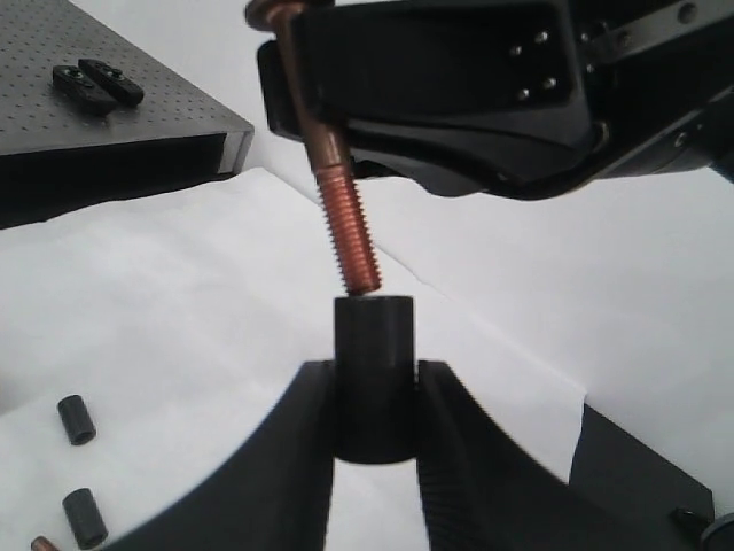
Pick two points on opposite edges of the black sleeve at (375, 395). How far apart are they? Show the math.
Real span ~ 3.2 cm
Opposite edges: (375, 296), (375, 464)
Span in pixels = 464 - 296 = 168 px
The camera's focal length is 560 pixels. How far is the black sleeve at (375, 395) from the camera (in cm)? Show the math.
Distance from the camera = focal length * real span / span in pixels = 560 * 3.2 / 168 = 10.7 cm
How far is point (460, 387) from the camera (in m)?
0.10
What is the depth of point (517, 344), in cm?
80.2
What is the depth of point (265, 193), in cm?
85.3
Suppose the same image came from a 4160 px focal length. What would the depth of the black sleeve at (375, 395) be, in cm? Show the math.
Distance from the camera = focal length * real span / span in pixels = 4160 * 3.2 / 168 = 79.2 cm
